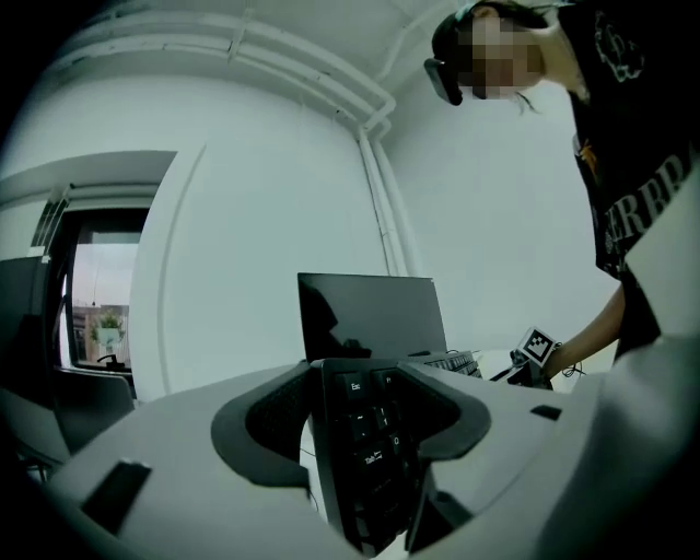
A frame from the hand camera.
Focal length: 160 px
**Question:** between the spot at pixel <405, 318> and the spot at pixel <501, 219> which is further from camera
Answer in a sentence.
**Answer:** Looking at the spot at pixel <405, 318> and the spot at pixel <501, 219>, the one further back is the spot at pixel <501, 219>.

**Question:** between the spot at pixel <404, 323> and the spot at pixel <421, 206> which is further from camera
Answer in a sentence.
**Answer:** Looking at the spot at pixel <404, 323> and the spot at pixel <421, 206>, the one further back is the spot at pixel <421, 206>.

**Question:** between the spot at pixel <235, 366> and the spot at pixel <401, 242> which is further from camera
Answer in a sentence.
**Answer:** Looking at the spot at pixel <235, 366> and the spot at pixel <401, 242>, the one further back is the spot at pixel <401, 242>.

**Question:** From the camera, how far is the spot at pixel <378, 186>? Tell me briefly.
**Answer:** The depth of the spot at pixel <378, 186> is 107.7 centimeters.

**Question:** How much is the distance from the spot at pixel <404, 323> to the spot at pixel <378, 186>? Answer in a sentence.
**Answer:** The real-world distance between the spot at pixel <404, 323> and the spot at pixel <378, 186> is approximately 98.0 centimeters.

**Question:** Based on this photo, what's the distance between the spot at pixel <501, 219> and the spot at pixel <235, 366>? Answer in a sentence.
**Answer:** The actual distance between the spot at pixel <501, 219> and the spot at pixel <235, 366> is close to 140.3 centimeters.

